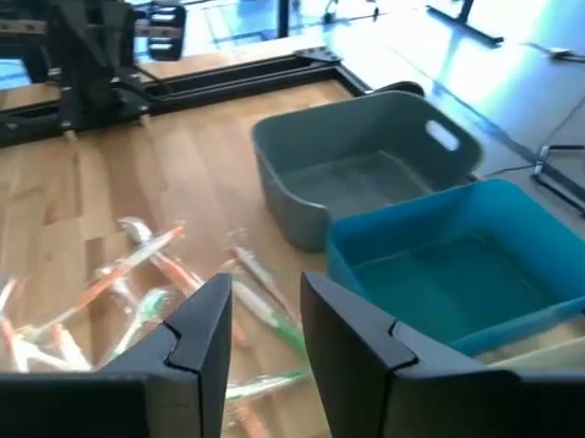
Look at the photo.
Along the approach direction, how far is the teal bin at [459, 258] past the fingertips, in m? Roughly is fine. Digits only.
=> 0.24
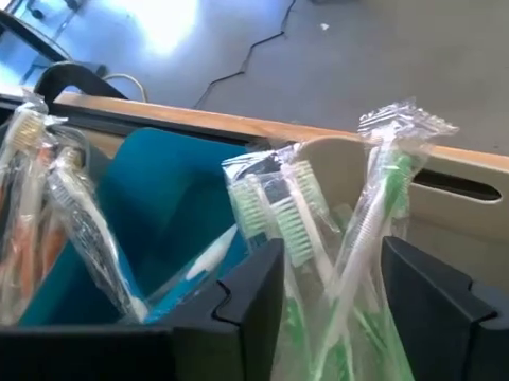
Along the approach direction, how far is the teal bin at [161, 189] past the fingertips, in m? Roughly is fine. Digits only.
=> 0.16
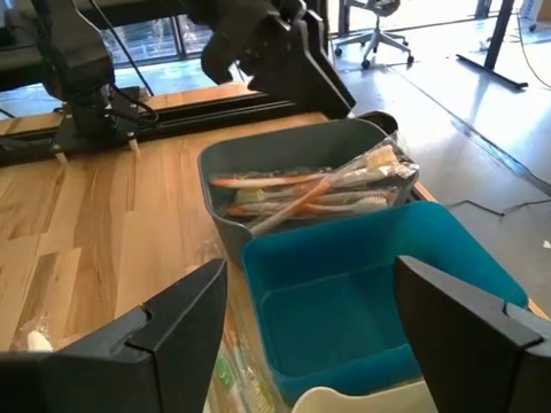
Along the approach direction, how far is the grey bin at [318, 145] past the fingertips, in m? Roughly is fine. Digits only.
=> 0.34
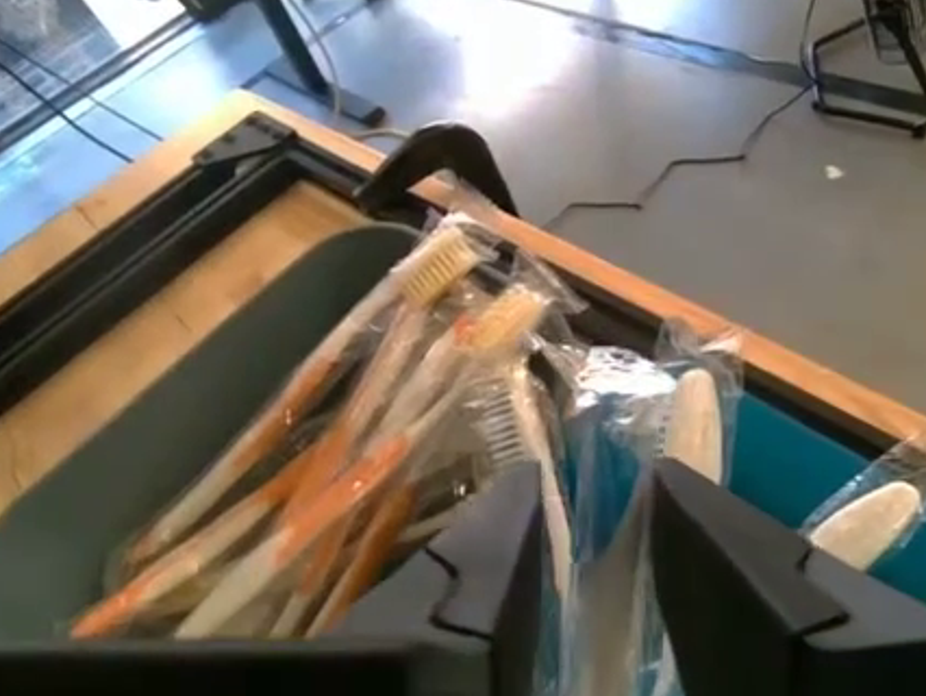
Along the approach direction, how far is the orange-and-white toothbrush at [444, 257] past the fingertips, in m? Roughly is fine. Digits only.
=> 0.15
